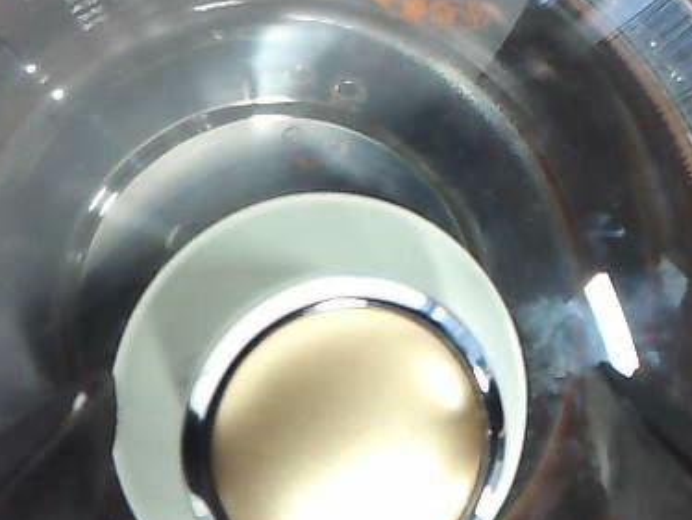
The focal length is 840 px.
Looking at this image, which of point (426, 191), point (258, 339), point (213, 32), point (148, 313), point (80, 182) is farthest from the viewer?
point (426, 191)

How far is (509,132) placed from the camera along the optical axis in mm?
235

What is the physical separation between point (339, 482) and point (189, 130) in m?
0.148

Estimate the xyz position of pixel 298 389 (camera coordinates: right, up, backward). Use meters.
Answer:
(-0.006, -0.018, -0.117)

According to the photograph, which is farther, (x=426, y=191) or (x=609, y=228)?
(x=426, y=191)

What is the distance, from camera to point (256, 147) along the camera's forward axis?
24.8 centimetres

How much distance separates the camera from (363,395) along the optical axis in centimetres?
11.8

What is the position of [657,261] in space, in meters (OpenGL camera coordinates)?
(0.079, 0.000, -0.212)

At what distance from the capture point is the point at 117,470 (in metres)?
0.144

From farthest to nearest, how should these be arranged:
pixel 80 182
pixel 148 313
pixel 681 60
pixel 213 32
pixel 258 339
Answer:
1. pixel 80 182
2. pixel 213 32
3. pixel 681 60
4. pixel 148 313
5. pixel 258 339

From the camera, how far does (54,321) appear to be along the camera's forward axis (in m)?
0.240

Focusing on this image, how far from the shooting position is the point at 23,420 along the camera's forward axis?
0.101 m

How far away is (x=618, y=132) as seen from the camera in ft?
0.676

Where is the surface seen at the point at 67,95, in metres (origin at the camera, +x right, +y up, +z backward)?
(-0.070, 0.041, -0.210)

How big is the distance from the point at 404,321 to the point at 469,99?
0.433 ft

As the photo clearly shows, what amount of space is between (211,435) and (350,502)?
2.1 centimetres

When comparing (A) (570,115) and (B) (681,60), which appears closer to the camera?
(B) (681,60)

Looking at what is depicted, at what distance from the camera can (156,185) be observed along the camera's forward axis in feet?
0.808

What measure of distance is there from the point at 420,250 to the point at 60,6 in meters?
0.105

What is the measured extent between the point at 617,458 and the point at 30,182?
0.164 metres

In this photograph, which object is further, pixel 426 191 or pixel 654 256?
pixel 426 191

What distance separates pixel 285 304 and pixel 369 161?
0.486ft

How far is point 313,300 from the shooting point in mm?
117
